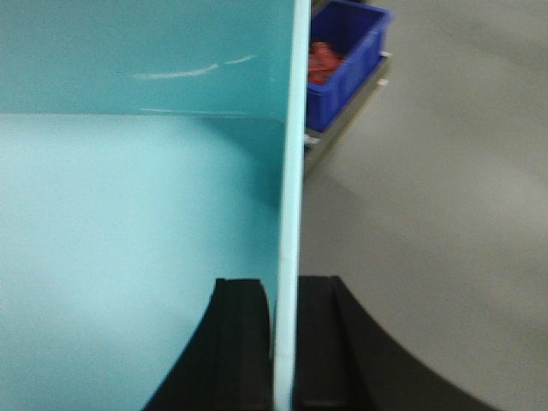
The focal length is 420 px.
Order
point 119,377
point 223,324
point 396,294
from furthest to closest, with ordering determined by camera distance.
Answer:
point 396,294, point 119,377, point 223,324

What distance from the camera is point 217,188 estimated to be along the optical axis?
0.701ft

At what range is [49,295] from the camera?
207mm

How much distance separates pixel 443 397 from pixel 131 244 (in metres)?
0.17

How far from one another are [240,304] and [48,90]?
18.7cm

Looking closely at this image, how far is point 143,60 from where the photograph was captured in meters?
0.22

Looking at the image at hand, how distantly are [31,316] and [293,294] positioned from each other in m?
0.16

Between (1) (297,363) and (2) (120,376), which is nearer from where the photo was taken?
(1) (297,363)

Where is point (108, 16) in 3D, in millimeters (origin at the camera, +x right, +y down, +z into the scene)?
(-81, -86, 210)

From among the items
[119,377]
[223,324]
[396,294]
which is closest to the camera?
[223,324]

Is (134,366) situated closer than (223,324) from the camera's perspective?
No

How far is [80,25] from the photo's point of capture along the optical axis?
0.702 feet

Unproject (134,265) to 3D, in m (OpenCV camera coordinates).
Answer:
(-0.068, 0.036, 0.208)

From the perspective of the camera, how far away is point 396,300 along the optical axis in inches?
47.22

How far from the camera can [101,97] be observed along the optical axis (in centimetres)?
22.9

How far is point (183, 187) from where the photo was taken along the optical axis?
0.701 ft

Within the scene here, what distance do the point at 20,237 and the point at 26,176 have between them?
31mm

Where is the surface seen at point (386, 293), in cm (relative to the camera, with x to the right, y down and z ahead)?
(32.3, 29.2, 121.6)

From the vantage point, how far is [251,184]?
0.704 ft

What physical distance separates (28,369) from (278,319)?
6.47 inches

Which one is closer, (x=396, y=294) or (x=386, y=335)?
(x=386, y=335)

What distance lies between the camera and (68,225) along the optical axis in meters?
0.21
